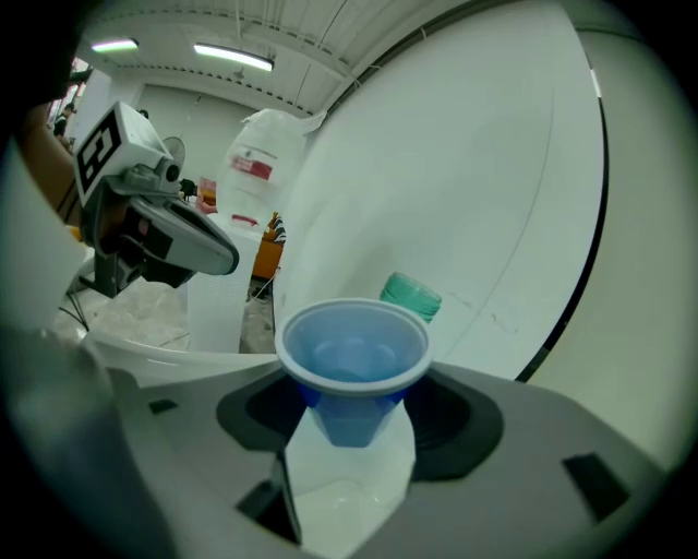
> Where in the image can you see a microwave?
Not in view
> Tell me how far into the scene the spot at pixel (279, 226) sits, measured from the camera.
206.7 cm
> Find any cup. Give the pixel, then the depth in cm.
(352, 368), 10.4 cm
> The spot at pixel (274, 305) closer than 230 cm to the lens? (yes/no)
Yes
